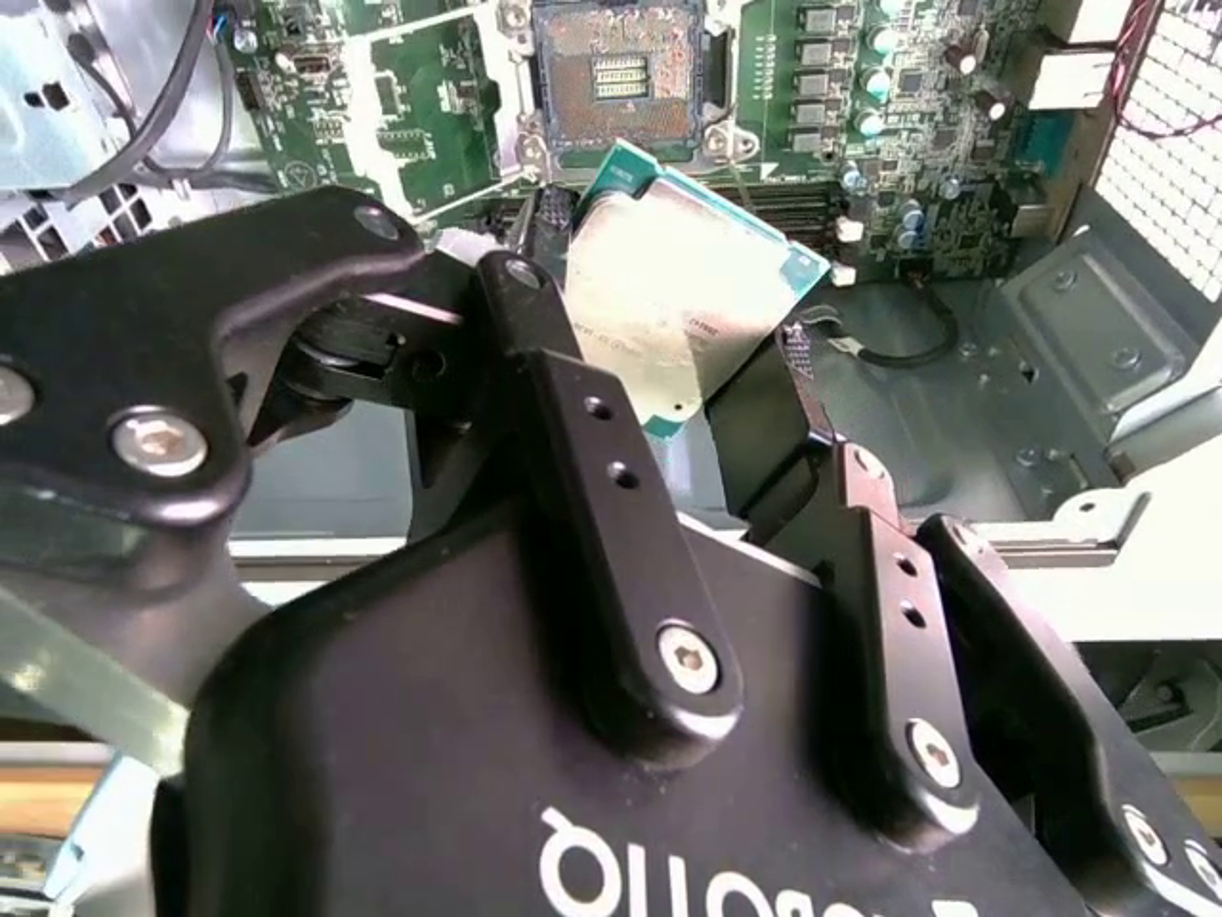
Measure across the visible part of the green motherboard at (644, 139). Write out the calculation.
Physical span ≈ 30.5 cm
Opposite edges: (260, 139), (1064, 139)
Span in pixels = 1064 − 260 = 804 px
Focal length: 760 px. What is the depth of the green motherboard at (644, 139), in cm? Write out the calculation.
Depth = focal length × physical span ÷ span in pixels = 760 × 30.5 ÷ 804 = 28.8 cm
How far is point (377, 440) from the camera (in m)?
0.279
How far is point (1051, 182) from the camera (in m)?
0.282
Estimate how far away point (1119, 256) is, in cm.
24.7
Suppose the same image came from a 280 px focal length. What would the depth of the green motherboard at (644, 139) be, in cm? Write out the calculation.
Depth = focal length × physical span ÷ span in pixels = 280 × 30.5 ÷ 804 = 10.6 cm
